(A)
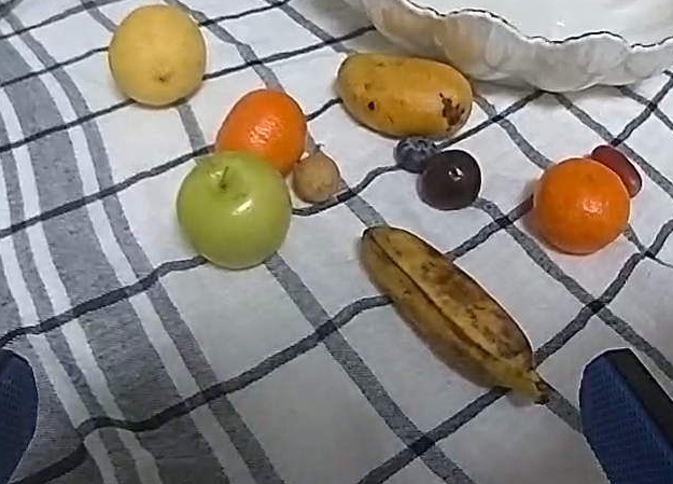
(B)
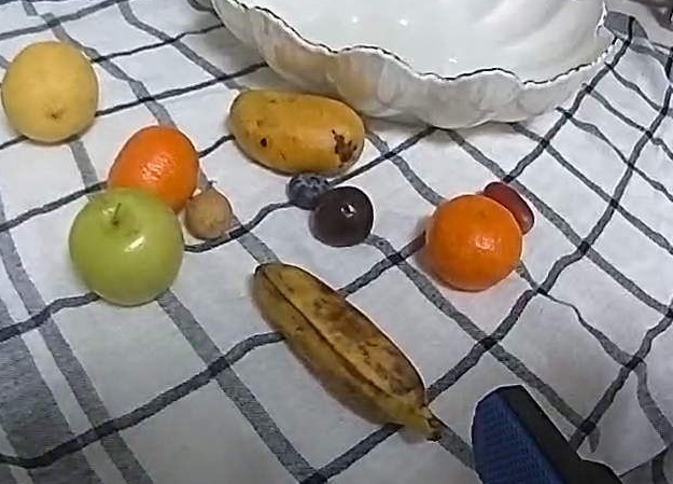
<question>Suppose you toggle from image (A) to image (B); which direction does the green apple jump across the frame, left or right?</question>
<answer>left</answer>
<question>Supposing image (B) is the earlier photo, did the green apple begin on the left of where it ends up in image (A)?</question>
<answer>yes</answer>
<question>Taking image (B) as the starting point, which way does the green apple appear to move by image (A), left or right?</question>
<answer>right</answer>
